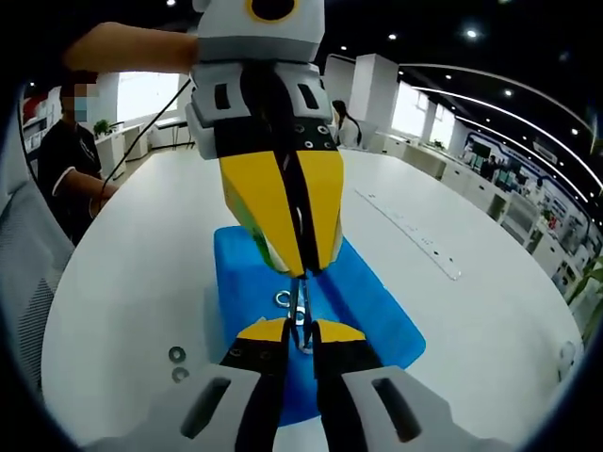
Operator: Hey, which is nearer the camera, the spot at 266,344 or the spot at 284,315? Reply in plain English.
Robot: Between the spot at 266,344 and the spot at 284,315, the lens is nearest to the spot at 266,344.
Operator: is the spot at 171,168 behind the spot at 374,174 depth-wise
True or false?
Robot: False
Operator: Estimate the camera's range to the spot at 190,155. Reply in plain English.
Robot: The estimated depth of the spot at 190,155 from the camera is 548 millimeters.
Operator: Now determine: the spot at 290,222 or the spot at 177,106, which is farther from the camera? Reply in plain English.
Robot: Comparing the spot at 177,106 and the spot at 290,222, the more distant object is the spot at 177,106.
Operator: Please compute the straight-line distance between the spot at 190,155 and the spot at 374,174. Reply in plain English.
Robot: The 3D distance between the spot at 190,155 and the spot at 374,174 comes to 601 millimeters.
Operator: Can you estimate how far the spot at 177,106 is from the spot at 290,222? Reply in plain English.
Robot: distance from the spot at 290,222 to the spot at 177,106 is roughly 4746 millimeters
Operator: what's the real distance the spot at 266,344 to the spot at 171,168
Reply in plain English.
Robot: The spot at 266,344 and the spot at 171,168 are 553 millimeters apart.
